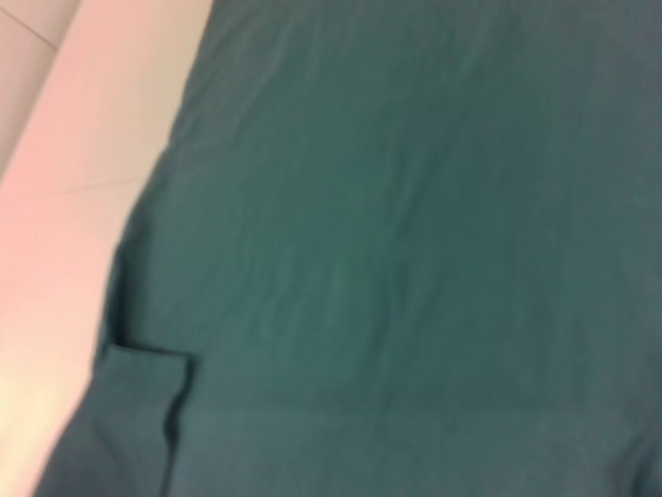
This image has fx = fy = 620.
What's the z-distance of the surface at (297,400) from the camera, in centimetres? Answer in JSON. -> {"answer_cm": 35.1}
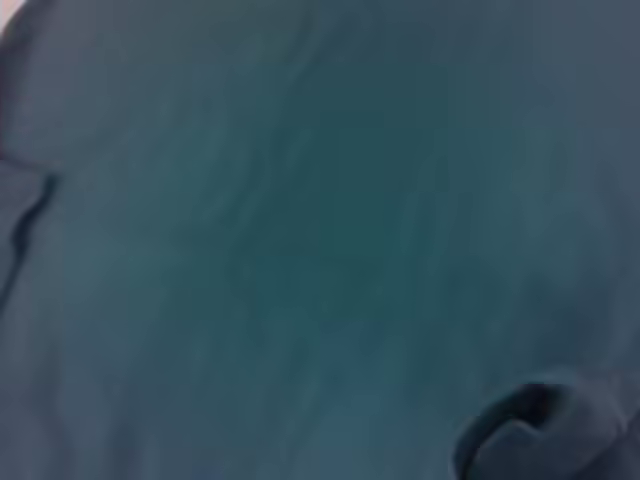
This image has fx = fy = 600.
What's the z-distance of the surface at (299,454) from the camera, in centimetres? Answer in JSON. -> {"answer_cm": 26.5}
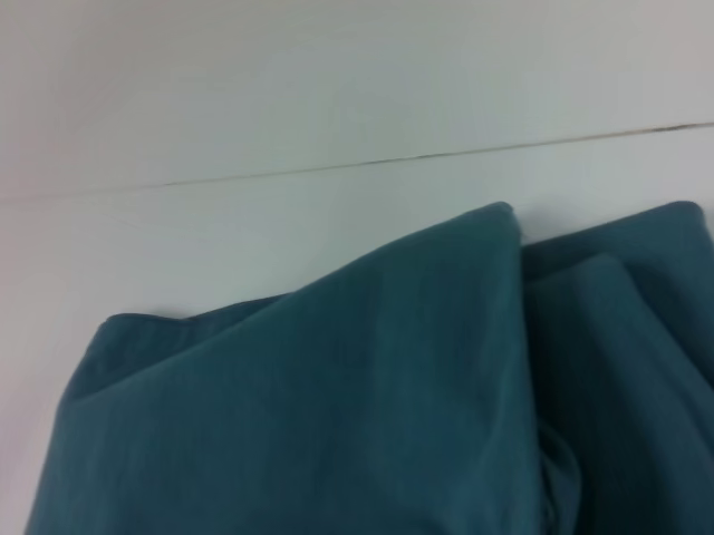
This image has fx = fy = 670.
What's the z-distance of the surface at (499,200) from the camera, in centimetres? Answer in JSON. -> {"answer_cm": 30.5}
